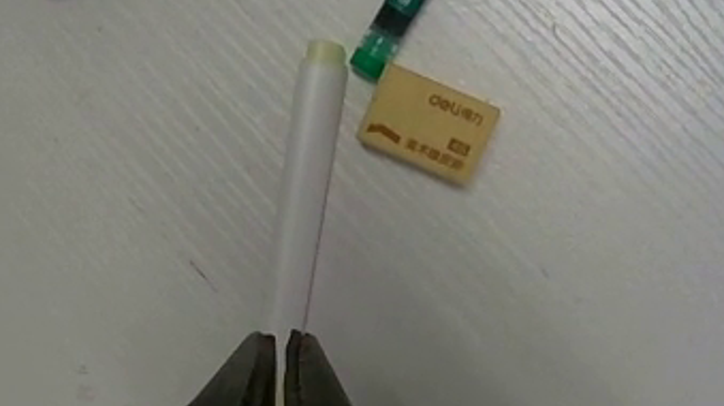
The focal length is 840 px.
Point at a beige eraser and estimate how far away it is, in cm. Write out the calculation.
Location: (428, 125)
Edges: (372, 102), (485, 148)
Size in the image = √((485 − 372)² + (148 − 102)²) = 122 px
Real size ≈ 3.2 cm
Distance = focal length × real size / size in the image = 840 × 3.2 / 122 = 22.0 cm
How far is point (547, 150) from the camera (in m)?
0.224
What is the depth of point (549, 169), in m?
0.225
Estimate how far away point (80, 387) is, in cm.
26.4
